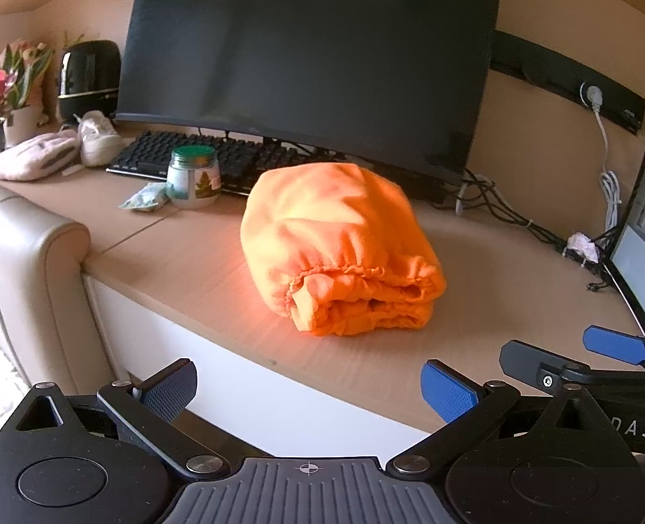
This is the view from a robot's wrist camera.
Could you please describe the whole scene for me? A bundled piece of bright orange fabric sits on a light wooden desk in front of a large dark screen and a black keyboard. A jar, a potted plant and some other small items are on the left, while cables and a power strip on the wall are on the right. Black gripper jaws with blue pads reach in along the bottom of the picture.
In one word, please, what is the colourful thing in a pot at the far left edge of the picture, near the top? Plant
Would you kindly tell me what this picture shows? It shows a robot gripper in front of a desk that holds a bundle of orange fabric, a screen, a keyboard and various small items.
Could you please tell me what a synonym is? A synonym is a word that means the same, or nearly the same, as another word.
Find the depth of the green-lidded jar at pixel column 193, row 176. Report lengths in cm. 51.1
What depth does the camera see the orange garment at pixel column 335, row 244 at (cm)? 33.8
